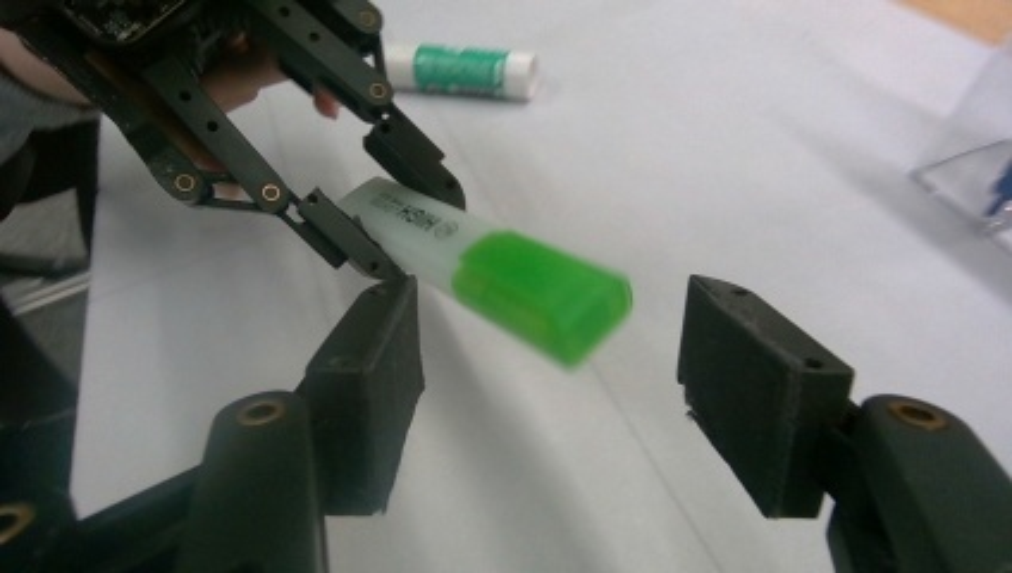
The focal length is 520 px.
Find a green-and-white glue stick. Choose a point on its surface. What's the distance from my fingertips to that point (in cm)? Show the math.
Where the fingertips would meet: at (546, 315), depth ~ 11.2 cm
Green-and-white glue stick: at (557, 299), depth ~ 11.7 cm
Forward = object depth - fingertip depth = 11.7 - 11.2 = 0.5 cm
Right of the fingertips ~ 0.3 cm
Down from the fingertips ~ -0.3 cm
Straight-line distance = sqrt(forward**2 + right**2 + down**2) = sqrt(0.5**2 + 0.3**2 + (-0.3)**2) = 0.7 cm
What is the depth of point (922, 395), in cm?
18.3
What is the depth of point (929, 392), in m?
0.184
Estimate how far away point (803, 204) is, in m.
0.240
